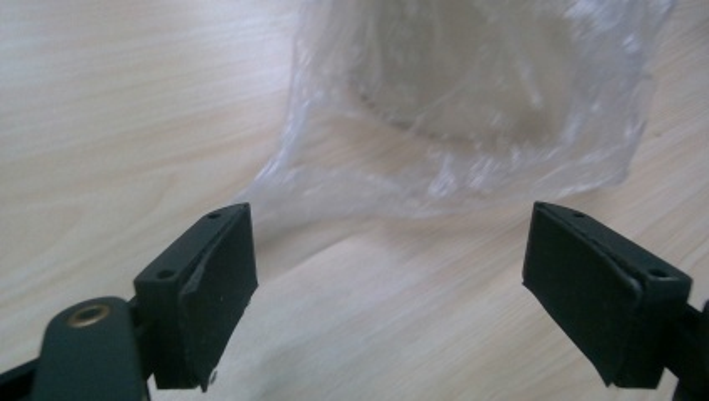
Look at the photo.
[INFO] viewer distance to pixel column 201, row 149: 19.7 cm
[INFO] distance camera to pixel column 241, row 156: 19.8 cm
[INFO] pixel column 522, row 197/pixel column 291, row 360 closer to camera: pixel column 291, row 360
